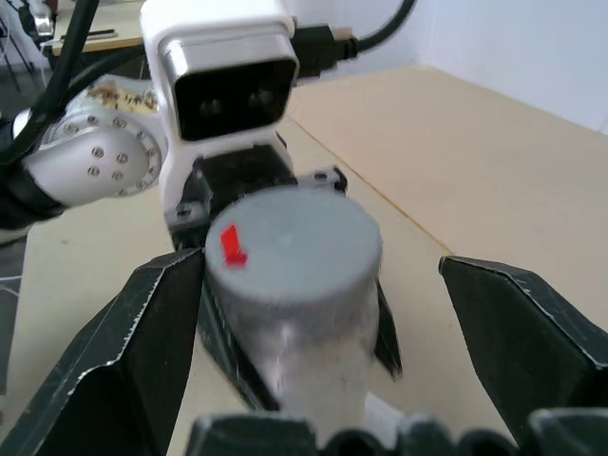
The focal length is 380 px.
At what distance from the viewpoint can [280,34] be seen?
0.379 ft

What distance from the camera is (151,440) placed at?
0.07 meters

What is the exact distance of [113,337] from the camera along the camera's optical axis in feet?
0.20

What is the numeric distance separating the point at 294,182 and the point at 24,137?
12.5cm

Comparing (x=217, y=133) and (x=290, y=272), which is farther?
(x=217, y=133)

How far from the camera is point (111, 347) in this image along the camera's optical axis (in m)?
0.06

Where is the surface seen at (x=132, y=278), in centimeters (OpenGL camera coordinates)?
(-3.3, -1.0, -7.3)

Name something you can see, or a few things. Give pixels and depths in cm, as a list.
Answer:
- lid (290, 242): 9.7 cm

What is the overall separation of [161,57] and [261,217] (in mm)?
57

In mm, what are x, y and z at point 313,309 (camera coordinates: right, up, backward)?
(3, -19, -85)

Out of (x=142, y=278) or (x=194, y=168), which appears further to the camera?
(x=194, y=168)

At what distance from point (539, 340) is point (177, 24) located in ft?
0.38

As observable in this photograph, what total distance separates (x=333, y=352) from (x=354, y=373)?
13 mm

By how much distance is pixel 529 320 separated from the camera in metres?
0.07

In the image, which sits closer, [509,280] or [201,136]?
[509,280]

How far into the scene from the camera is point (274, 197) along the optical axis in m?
0.12

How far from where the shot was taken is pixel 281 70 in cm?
11.8

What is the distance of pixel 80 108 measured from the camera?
0.627ft
